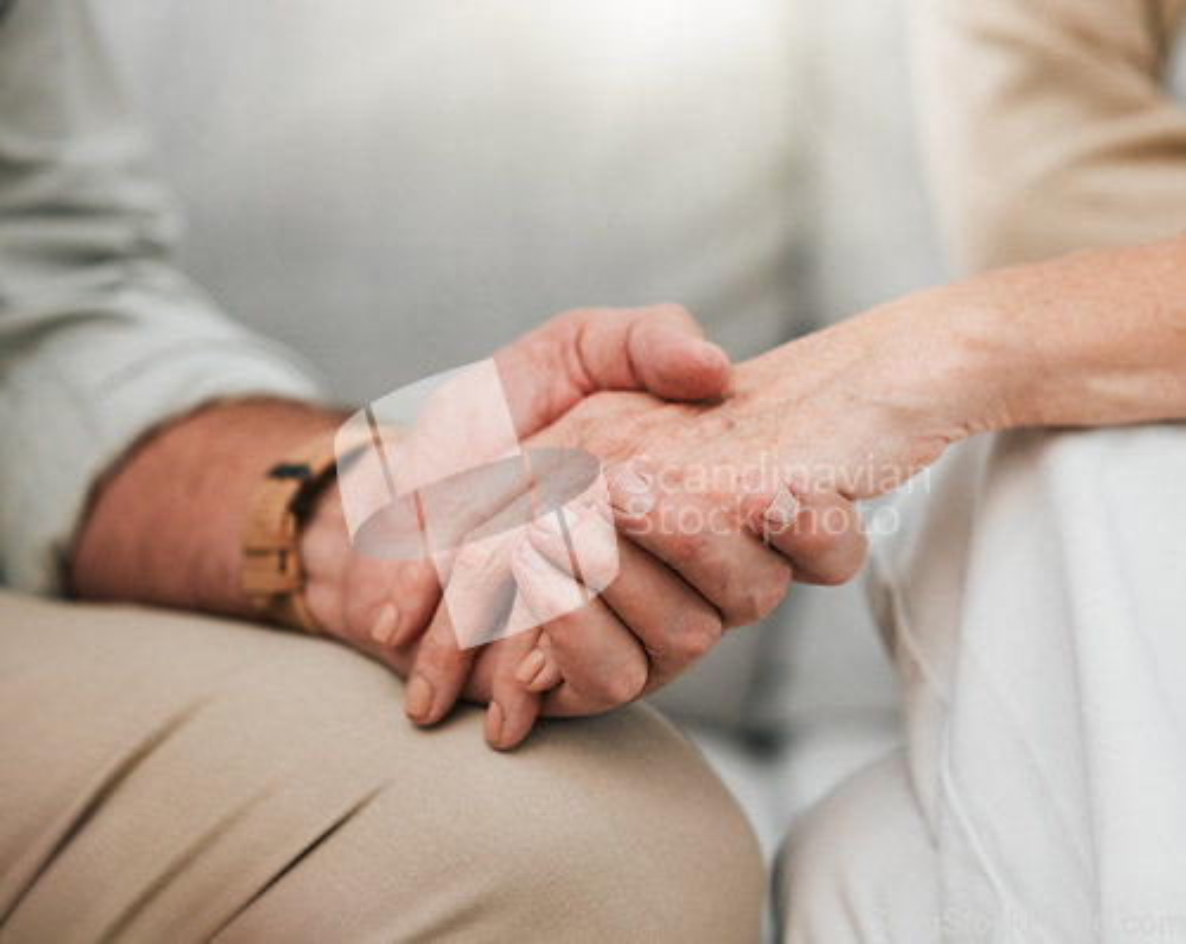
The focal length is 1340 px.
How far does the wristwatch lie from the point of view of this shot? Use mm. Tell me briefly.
Depth: 434 millimeters.
